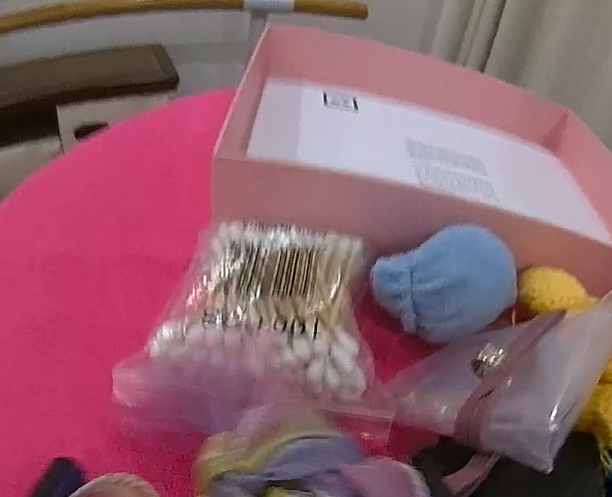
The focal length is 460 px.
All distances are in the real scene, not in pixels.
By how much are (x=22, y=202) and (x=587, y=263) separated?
29.7 cm

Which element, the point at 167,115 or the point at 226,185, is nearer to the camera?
the point at 226,185

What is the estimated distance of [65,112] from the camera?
1079 millimetres

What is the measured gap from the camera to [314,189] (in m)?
0.207

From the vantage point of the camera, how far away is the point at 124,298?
16.0 centimetres

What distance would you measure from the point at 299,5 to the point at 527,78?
2.312 ft

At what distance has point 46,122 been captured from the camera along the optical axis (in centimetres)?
108.5

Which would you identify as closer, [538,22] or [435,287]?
[435,287]

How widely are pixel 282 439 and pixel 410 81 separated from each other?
0.376 metres

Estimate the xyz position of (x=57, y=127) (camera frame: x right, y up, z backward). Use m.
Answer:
(-0.639, 0.353, -1.106)

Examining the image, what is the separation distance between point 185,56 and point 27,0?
22.03 inches

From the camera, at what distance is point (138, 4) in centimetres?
99.2

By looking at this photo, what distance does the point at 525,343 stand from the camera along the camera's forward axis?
14.2 centimetres

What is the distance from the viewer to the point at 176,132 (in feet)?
0.868

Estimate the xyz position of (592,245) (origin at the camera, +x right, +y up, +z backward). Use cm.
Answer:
(15.7, 0.9, -22.5)

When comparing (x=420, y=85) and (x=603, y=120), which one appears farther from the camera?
(x=603, y=120)

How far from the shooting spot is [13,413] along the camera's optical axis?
0.396ft

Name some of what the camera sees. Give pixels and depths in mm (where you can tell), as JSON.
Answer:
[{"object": "open pink box", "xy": [390, 195], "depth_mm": 208}, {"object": "pale blue mitten", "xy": [443, 285], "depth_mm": 193}, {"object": "clear pouch", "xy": [526, 375]}, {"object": "round pink table", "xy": [30, 300], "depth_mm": 154}]
